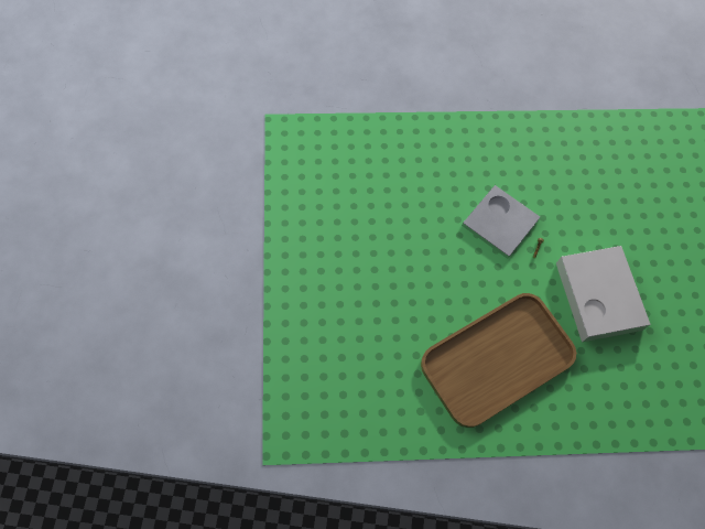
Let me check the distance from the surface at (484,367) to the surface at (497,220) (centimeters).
18 cm

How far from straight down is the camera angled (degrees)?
22°

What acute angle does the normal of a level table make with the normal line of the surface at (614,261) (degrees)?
0°

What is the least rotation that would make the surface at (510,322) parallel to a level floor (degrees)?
0°

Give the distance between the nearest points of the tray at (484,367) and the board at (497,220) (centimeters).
5 cm

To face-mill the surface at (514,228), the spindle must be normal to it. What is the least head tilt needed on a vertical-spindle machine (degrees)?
0°

